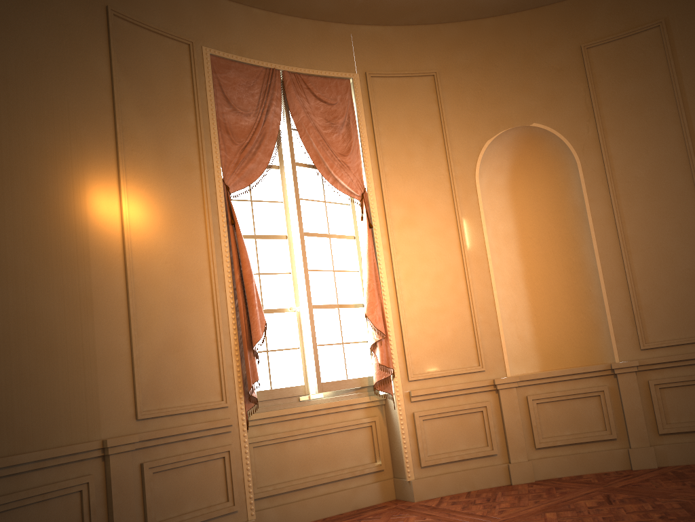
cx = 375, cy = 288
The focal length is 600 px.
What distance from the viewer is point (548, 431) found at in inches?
204

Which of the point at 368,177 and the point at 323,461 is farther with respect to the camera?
the point at 368,177

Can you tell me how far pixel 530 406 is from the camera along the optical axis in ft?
17.0

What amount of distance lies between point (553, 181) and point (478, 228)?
996mm

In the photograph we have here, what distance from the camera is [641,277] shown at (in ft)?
17.0

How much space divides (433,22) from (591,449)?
13.6 ft

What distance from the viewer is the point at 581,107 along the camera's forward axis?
18.0 feet

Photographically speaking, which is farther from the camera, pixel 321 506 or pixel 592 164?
pixel 592 164

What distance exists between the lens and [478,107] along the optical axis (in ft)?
18.5

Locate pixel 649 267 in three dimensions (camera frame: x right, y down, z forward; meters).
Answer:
(2.36, -0.18, 5.18)

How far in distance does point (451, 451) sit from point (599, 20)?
411 centimetres

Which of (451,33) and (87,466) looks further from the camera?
(451,33)

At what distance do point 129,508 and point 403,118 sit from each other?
3872 mm

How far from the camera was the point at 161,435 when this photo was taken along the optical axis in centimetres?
381

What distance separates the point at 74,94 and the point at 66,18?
51cm

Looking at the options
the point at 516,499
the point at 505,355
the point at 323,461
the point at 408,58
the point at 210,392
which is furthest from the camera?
the point at 408,58

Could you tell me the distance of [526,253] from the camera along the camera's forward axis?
5.86m

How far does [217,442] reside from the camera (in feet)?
13.7

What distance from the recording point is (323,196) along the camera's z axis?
530cm

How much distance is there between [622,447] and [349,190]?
3196 millimetres

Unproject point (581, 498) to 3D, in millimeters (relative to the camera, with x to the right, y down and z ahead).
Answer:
(1462, 1486, 4272)

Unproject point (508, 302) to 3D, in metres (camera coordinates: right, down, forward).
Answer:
(1.25, 0.13, 5.69)

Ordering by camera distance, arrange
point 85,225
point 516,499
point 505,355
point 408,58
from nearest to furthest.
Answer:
point 85,225, point 516,499, point 505,355, point 408,58
